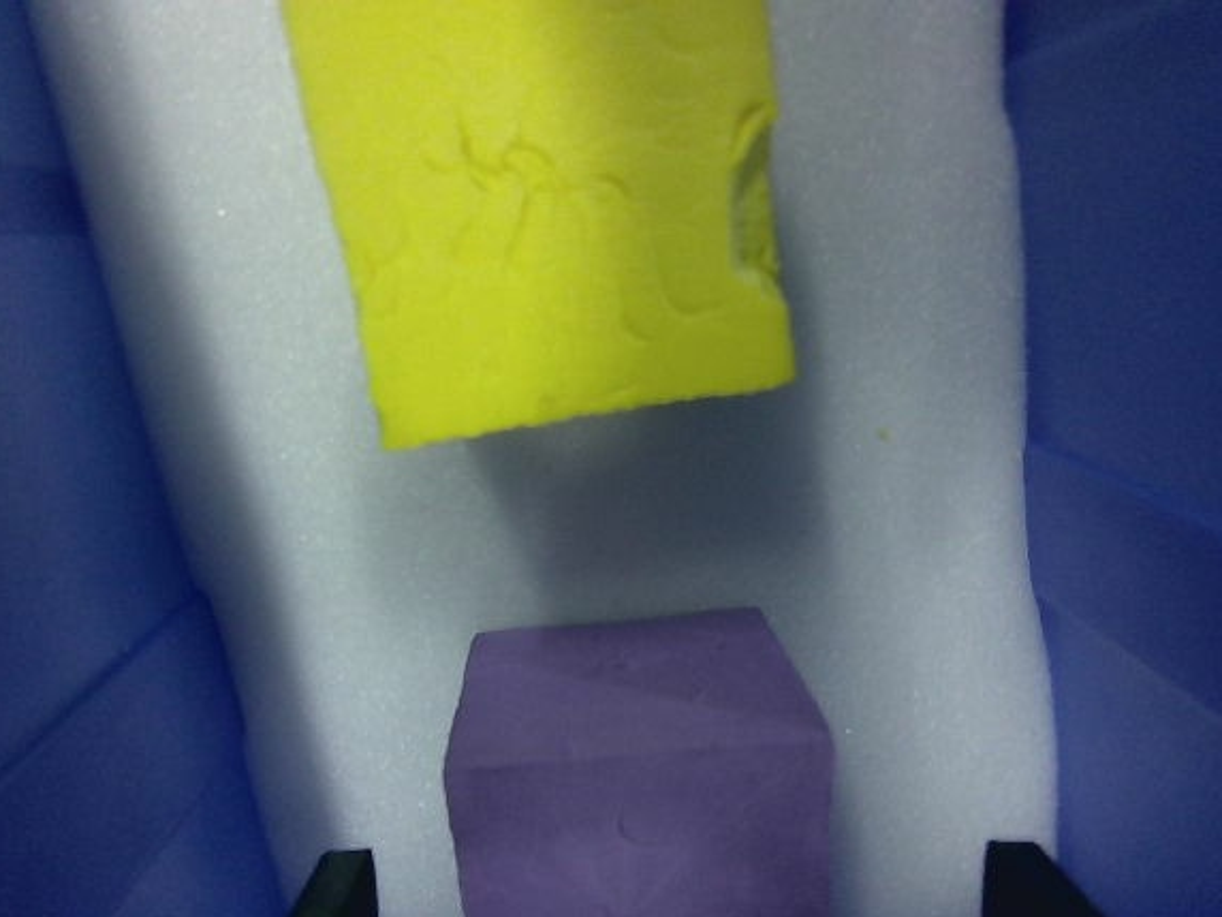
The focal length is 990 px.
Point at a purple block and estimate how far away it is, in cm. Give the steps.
Location: (644, 824)
Edges: (450, 824), (830, 817)
Size in the image = sqrt((830 - 450)**2 + (824 - 817)**2) = 380 px
True size ~ 5.8 cm
Depth = focal length * true size / size in the image = 990 * 5.8 / 380 = 15.1 cm
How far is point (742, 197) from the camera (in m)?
0.130
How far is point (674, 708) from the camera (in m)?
0.164
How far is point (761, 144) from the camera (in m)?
0.128
